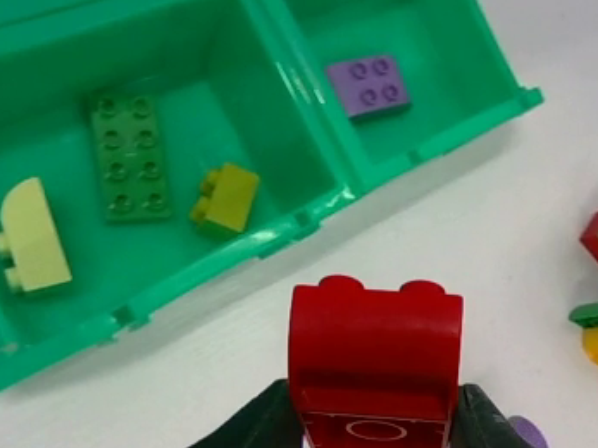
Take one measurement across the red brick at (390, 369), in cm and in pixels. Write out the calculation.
Real size ≈ 3.1 cm
Edges: (288, 363), (457, 374)
Apparent size = sqrt((457 - 288)^2 + (374 - 363)^2) = 169 px
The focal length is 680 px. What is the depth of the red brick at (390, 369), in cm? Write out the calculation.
Depth = focal length * real size / apparent size = 680 * 3.1 / 169 = 12.5 cm
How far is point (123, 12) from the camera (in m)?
0.274
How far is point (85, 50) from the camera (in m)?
0.283
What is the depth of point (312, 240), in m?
0.392
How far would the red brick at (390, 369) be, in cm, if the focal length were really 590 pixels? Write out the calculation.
Depth = focal length * real size / apparent size = 590 * 3.1 / 169 = 10.8 cm
